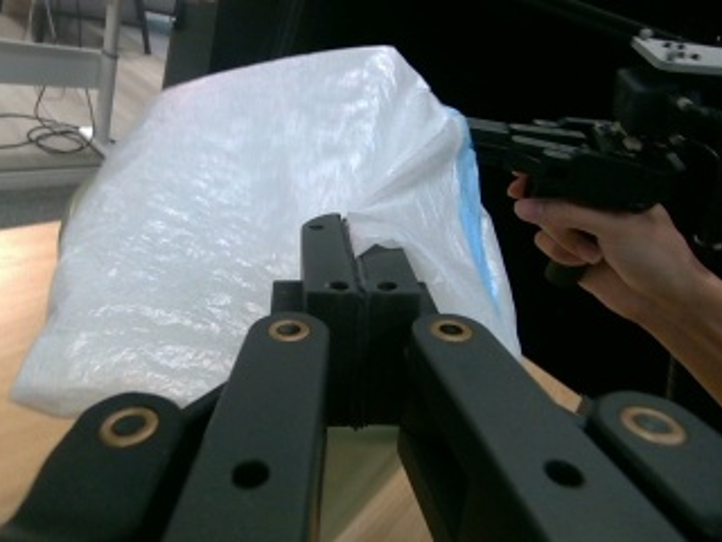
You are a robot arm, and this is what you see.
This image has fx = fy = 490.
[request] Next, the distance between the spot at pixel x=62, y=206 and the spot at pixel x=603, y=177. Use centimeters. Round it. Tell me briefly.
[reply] About 168 centimetres apart.
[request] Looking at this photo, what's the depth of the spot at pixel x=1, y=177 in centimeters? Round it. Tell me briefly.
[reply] Maybe 151 centimetres.
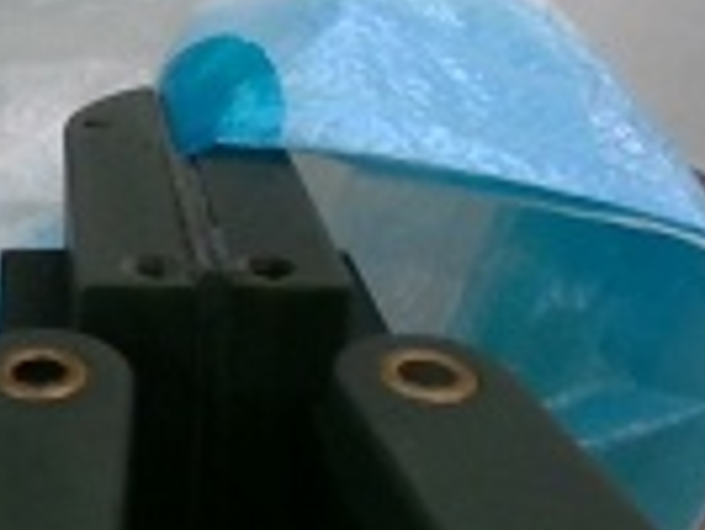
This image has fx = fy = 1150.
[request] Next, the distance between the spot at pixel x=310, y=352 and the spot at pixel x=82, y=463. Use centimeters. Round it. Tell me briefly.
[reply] About 2 centimetres apart.
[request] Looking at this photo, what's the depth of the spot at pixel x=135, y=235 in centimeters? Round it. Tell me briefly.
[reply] Maybe 9 centimetres.
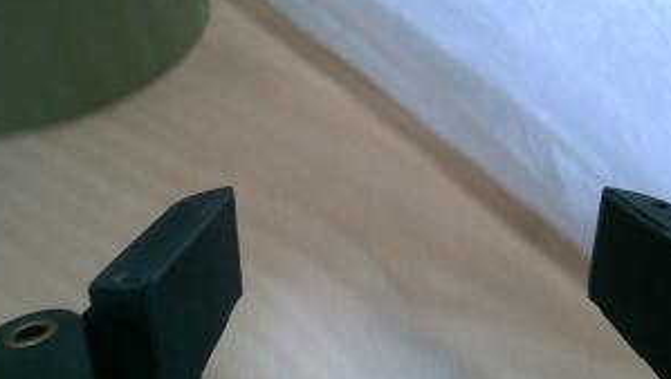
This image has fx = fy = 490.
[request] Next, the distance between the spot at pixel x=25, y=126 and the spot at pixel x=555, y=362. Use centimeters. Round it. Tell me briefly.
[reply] About 20 centimetres apart.
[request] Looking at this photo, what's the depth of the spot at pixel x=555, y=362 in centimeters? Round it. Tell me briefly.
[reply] Maybe 14 centimetres.
